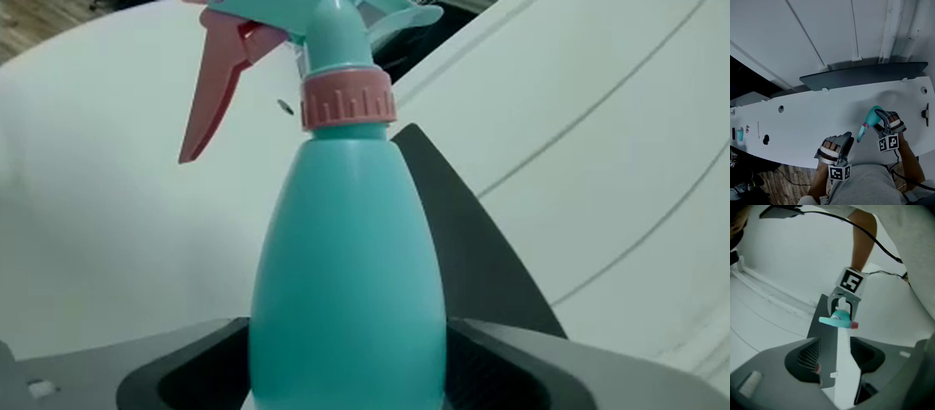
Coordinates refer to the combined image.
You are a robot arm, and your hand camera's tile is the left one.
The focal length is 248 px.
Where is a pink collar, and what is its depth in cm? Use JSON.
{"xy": [349, 101], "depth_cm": 8.3}
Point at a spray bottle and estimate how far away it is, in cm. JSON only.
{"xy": [349, 329], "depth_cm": 7.0}
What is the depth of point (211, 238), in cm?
28.4
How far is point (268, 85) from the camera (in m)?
0.750
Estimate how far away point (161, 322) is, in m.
0.182
